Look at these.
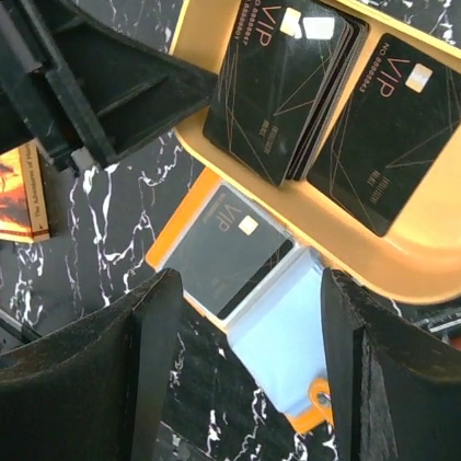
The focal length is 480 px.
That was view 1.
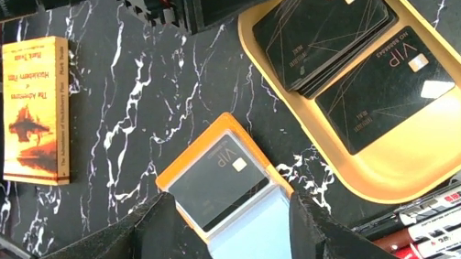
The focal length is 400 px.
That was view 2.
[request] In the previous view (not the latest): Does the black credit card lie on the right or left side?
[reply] Right.
